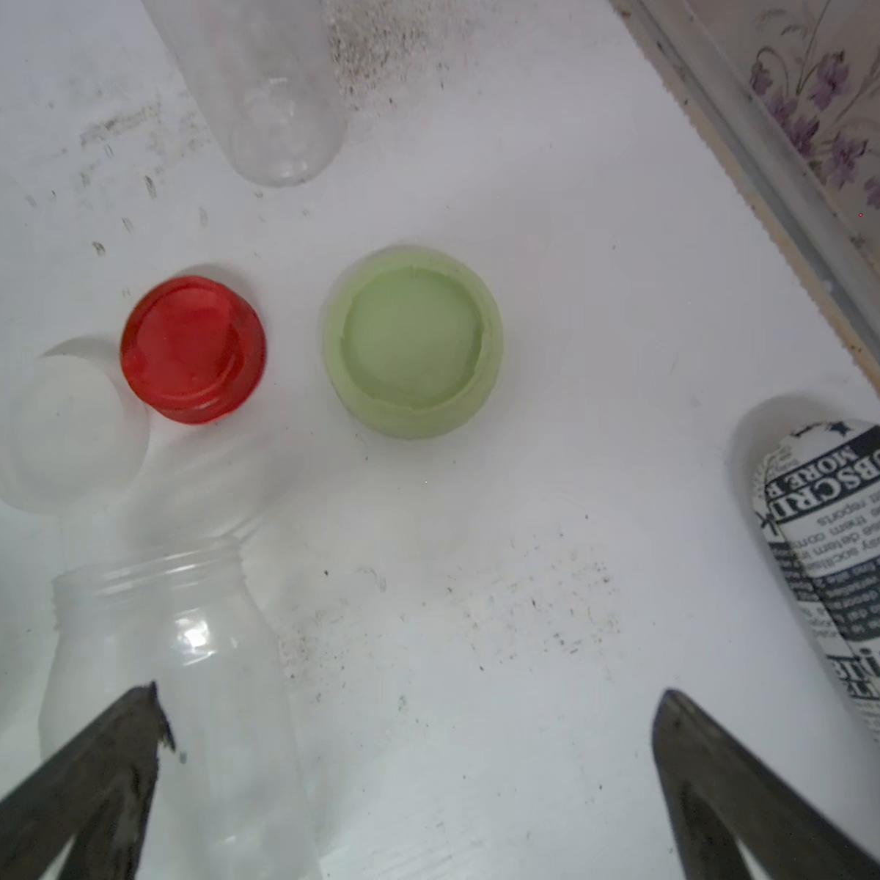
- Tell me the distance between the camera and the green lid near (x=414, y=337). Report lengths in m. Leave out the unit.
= 0.225
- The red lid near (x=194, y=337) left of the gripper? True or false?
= true
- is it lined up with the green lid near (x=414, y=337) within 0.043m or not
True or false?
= true
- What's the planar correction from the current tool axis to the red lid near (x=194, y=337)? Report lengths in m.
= left by 0.095, up by 0.026
